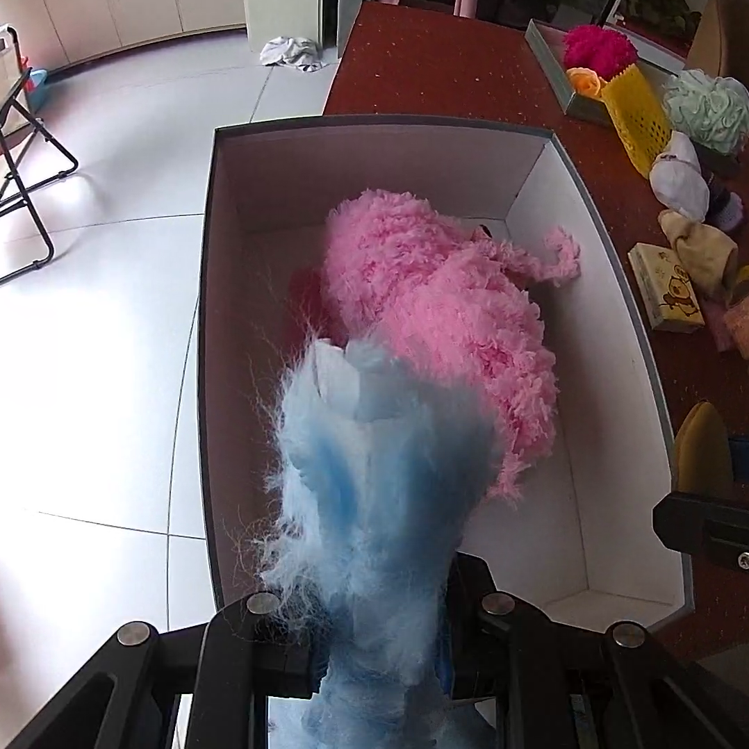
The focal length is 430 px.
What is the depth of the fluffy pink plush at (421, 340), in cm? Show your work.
Physical span ≈ 9.3 cm
Edge pixels: (344, 329), (553, 359)
Span in the image = √((553 − 344)² + (359 − 329)²) = 211 px
Depth = focal length × physical span / span in the image = 430 × 9.3 / 211 = 19.0 cm
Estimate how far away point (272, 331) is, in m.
0.237
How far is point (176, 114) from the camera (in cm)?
90.9
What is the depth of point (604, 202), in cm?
30.0
